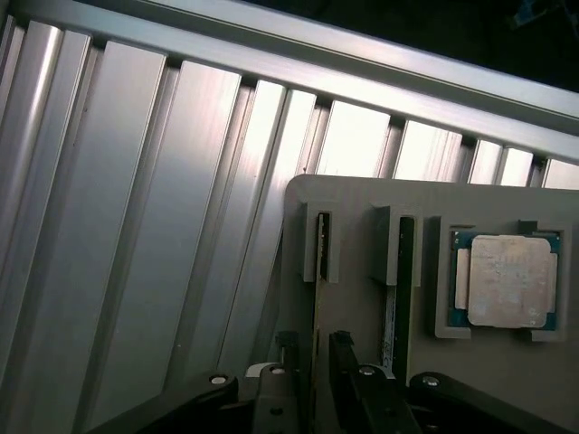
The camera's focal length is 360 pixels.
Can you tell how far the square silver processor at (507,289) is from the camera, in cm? approx. 16.5 centimetres
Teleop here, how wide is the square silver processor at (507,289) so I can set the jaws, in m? approx. 0.048 metres
